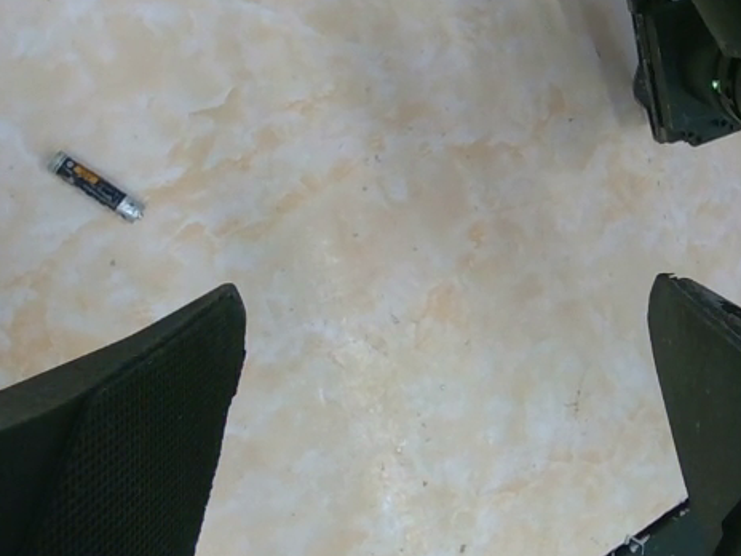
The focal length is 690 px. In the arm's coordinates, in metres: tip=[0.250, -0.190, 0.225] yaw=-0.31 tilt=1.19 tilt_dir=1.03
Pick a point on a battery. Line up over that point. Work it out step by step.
Battery: at (66, 166)
Spot straight below the gripper: (235, 344)
Gap right in the picture ≈ -0.080 m
Gap up in the picture ≈ 0.071 m
Picture right, in the arm's axes = (cos(yaw), sin(yaw)) = (cos(-0.31), sin(-0.31)) = (0.952, -0.305)
Picture up, in the arm's axes = (-sin(yaw), cos(yaw)) = (0.305, 0.952)
Move = gap right × picture right + gap up × picture up = -0.080 × (0.952, -0.305) + 0.071 × (0.305, 0.952) = (-0.055, 0.092) m
Target = tip + move = (0.250, -0.190) + (-0.055, 0.092) = (0.195, -0.098) m
Distance to move = √((-0.055)² + 0.092²) = 0.107 m
Already lined up (within 0.02 m)? 0.107 ≥ 0.02, so no
